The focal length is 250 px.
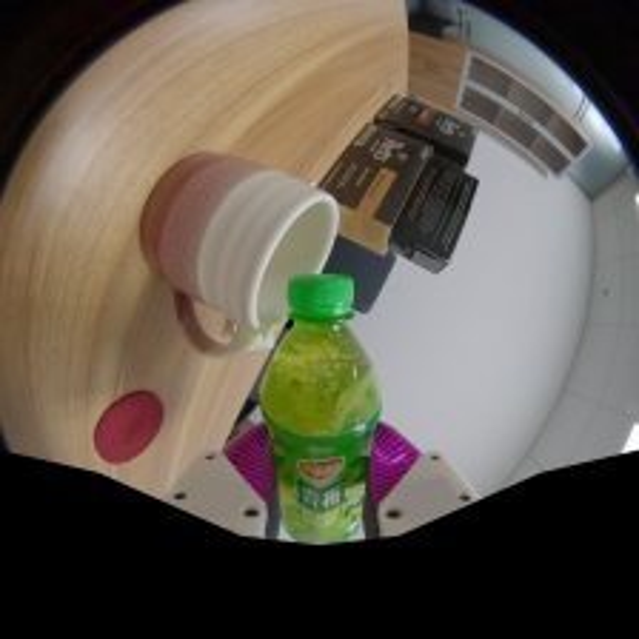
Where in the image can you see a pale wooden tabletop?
[272,87]

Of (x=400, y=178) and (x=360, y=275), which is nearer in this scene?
(x=400, y=178)

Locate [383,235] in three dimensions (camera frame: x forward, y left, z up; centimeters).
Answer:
(26.2, -7.0, 9.2)

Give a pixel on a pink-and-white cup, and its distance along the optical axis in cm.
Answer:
[235,229], 8.4 cm

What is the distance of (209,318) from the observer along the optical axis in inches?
8.07

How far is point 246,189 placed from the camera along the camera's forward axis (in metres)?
0.086

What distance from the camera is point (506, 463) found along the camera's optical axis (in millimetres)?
1197

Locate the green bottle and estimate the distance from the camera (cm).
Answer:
[323,415], 9.0 cm

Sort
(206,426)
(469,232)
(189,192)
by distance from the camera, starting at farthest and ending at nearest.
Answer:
(469,232)
(206,426)
(189,192)

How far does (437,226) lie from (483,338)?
1367mm

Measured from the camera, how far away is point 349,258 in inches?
47.44

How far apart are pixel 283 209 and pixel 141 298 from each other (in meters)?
0.107

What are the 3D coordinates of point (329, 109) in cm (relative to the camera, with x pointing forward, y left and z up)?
(17.5, -0.8, 20.1)

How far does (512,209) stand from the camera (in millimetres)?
1230

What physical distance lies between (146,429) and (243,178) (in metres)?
0.221

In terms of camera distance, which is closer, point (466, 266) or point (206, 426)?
point (206, 426)

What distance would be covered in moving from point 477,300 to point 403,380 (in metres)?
0.664

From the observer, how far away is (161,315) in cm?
14.6

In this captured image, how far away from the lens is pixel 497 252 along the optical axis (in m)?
1.260

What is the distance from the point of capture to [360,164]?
246 millimetres
